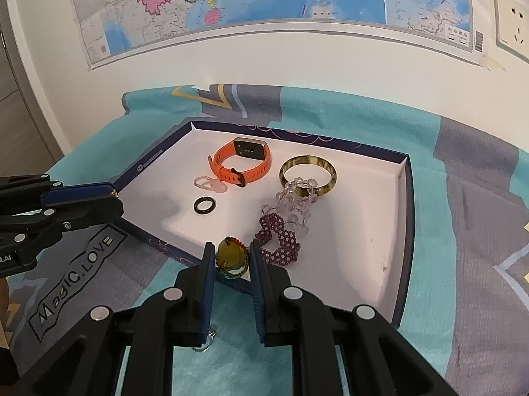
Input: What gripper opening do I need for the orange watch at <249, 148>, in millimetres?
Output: about 68 mm
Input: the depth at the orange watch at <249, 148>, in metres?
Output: about 0.282 m
